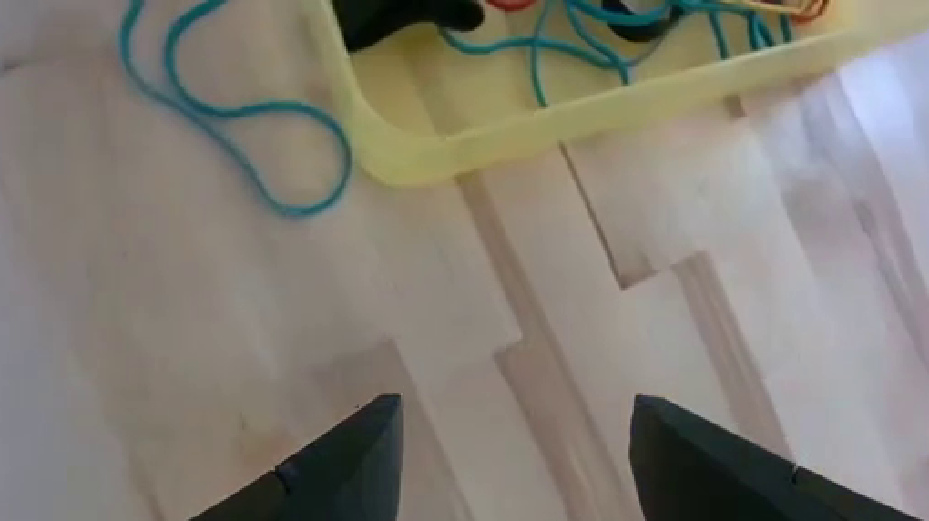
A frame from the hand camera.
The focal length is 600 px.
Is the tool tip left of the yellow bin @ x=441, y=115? No.
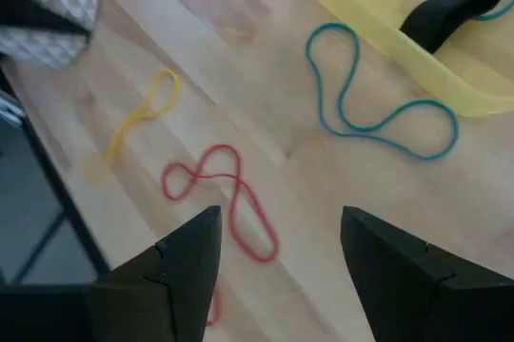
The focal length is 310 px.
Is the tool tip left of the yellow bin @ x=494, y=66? Yes.
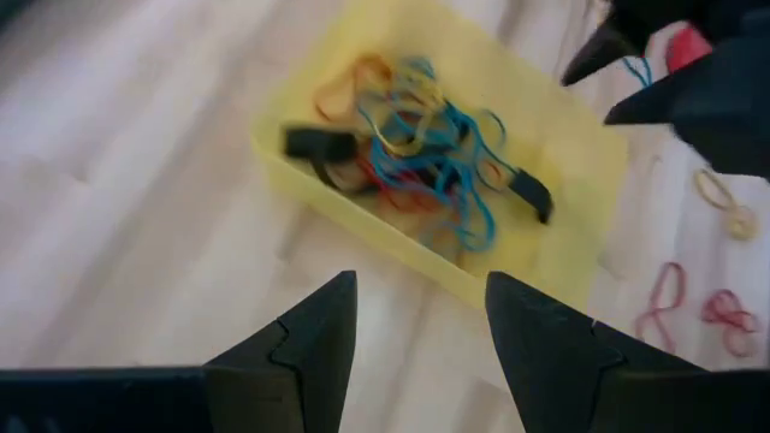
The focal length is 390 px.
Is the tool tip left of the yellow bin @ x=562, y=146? Yes.
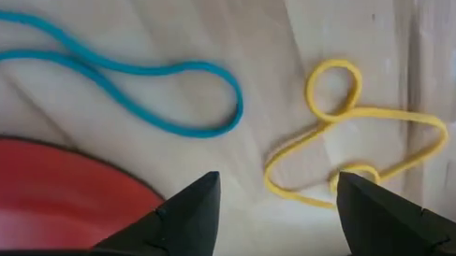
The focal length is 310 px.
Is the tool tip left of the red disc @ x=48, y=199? No.
